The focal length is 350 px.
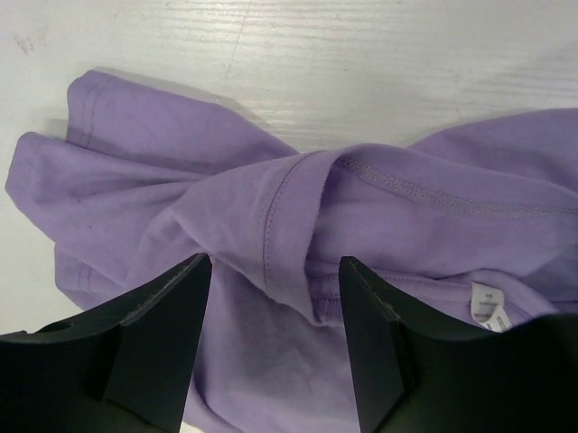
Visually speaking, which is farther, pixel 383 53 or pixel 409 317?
pixel 383 53

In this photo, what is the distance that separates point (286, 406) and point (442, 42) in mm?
196

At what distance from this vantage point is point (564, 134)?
151 mm

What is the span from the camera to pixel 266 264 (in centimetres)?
15.2

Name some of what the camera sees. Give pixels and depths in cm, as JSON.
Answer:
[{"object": "white label", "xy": [488, 305], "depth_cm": 18.5}]

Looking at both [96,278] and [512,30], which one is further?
[96,278]

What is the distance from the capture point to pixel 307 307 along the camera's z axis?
0.511 ft

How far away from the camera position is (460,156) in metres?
0.17

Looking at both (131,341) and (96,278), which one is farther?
(96,278)

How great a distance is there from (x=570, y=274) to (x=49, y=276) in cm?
35.2

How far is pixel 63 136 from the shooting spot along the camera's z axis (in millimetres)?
237

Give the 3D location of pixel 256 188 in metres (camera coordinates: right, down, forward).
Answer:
(-0.013, -0.015, 0.160)

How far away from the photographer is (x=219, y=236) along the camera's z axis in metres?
0.16

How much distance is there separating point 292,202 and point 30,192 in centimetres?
17.7

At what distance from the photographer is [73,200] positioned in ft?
0.70

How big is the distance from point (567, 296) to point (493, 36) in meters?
0.14

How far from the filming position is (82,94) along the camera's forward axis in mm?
211

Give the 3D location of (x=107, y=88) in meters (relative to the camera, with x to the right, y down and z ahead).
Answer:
(-0.106, -0.080, 0.209)
